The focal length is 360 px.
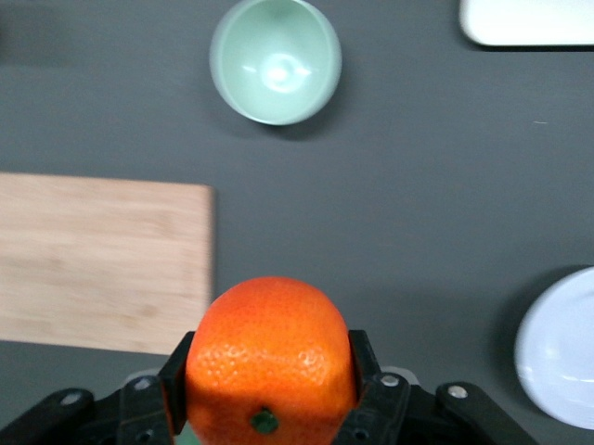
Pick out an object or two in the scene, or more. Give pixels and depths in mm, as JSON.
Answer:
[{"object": "orange", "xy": [268, 356], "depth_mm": 116}]

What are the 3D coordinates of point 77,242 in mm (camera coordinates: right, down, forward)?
(-298, 22, 479)

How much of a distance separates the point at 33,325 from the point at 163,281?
207mm

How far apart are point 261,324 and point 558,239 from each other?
47.4 centimetres

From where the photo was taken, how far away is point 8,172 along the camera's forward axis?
1.585 ft

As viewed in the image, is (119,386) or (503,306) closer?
(503,306)

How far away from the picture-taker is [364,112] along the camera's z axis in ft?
1.45

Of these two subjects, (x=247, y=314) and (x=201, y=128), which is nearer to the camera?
(x=247, y=314)

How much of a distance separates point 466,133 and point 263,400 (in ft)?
1.39

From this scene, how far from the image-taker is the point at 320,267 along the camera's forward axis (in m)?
0.47

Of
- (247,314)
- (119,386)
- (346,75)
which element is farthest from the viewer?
(119,386)

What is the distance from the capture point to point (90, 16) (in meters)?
0.45

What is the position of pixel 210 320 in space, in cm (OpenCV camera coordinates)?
(-3.2, 3.4, 13.0)

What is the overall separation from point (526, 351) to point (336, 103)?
38.8 cm

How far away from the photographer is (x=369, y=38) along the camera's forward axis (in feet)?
1.41

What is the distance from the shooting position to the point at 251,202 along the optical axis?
0.47m

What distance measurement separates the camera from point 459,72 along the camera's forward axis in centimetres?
42.9

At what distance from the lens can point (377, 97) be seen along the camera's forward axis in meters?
0.44
